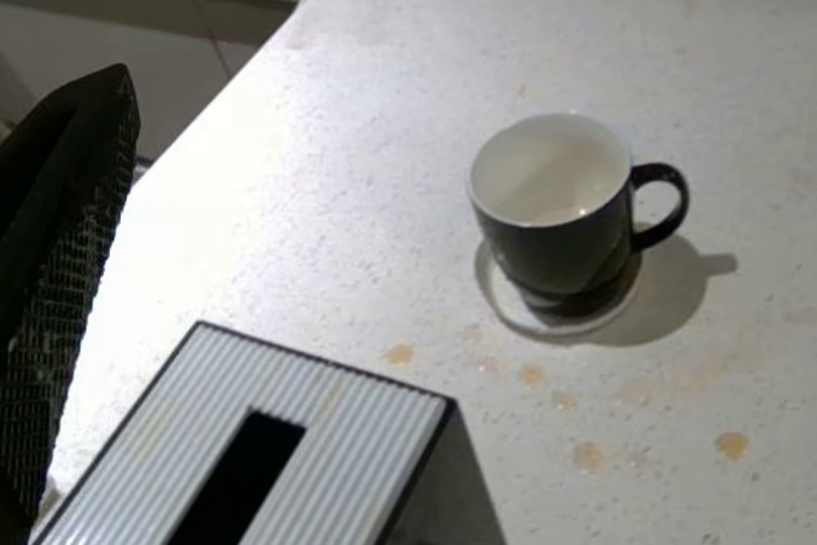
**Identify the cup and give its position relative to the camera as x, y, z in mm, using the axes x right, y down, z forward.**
[73, 17, 562]

